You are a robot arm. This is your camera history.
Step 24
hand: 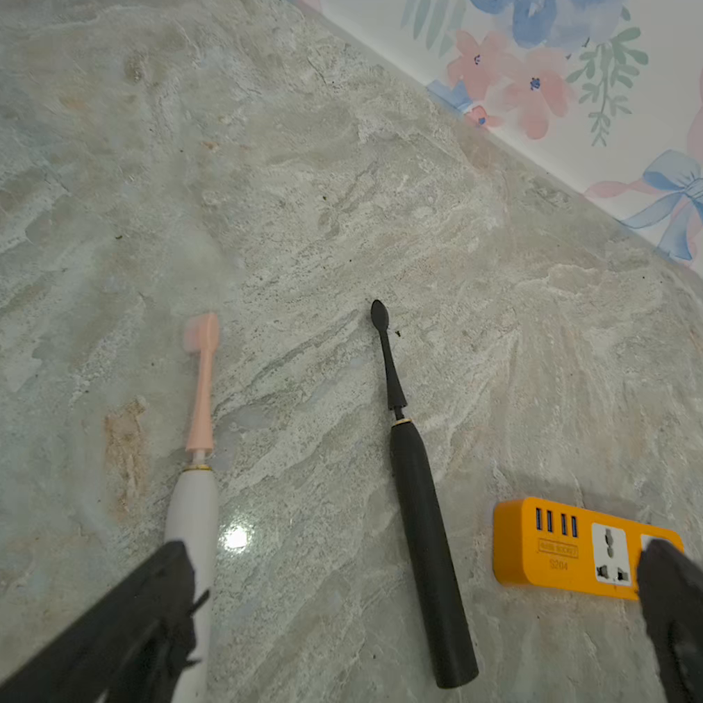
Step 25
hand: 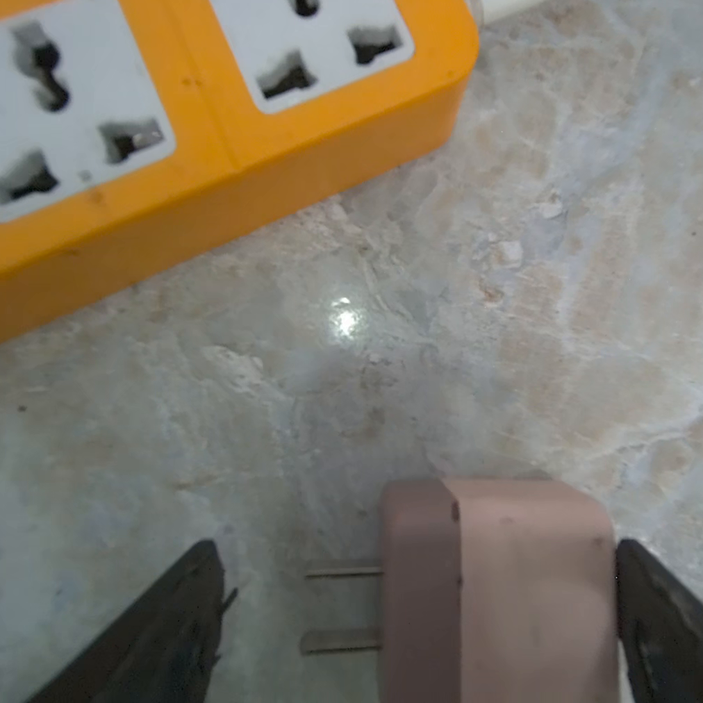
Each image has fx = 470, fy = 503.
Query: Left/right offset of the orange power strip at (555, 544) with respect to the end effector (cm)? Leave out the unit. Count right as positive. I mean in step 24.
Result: 9.0
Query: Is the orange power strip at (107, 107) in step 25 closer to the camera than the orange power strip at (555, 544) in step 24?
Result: Yes.
